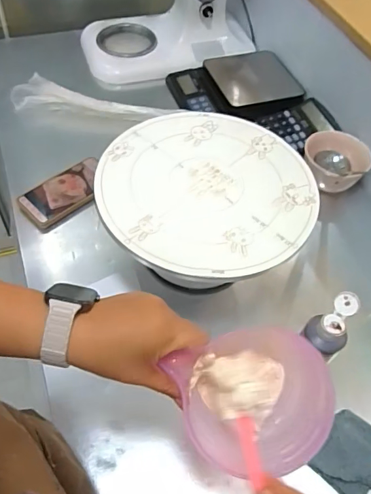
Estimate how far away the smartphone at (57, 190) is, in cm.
74.2
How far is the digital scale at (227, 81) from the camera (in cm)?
91.6
